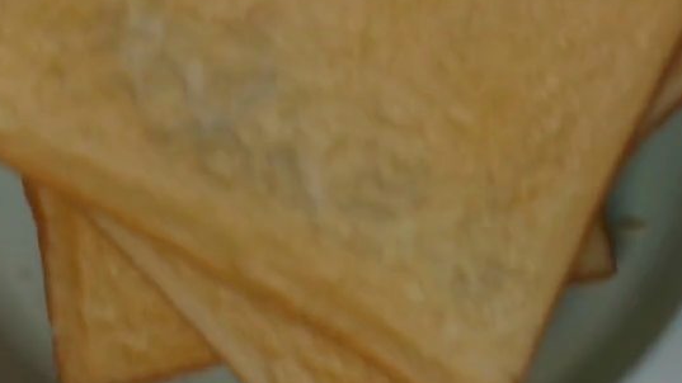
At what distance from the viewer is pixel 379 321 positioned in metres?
0.198

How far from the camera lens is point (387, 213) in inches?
7.89

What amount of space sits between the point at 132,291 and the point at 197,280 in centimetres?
2.0

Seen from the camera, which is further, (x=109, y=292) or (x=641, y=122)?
(x=109, y=292)

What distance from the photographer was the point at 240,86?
207mm

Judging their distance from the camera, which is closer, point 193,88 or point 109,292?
point 193,88

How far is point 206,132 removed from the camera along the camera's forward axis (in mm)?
206

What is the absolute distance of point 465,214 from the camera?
7.87 inches

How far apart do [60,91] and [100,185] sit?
0.018 meters

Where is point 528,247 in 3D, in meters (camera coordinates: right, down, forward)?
(0.033, 0.010, 0.198)

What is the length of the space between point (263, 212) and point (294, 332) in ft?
0.089

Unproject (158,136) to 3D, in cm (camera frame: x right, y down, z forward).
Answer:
(-3.2, -1.0, 20.7)

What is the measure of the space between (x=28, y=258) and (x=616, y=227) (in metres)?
0.127

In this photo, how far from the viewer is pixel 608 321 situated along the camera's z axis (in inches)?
9.39

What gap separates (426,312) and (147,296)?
64 mm

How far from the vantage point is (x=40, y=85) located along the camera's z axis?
0.212m

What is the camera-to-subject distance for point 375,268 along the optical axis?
0.199 meters

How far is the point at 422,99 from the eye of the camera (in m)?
0.204

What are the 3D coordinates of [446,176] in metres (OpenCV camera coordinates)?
(0.019, -0.003, 0.201)

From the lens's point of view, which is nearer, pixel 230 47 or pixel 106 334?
pixel 230 47

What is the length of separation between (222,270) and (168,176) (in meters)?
0.019
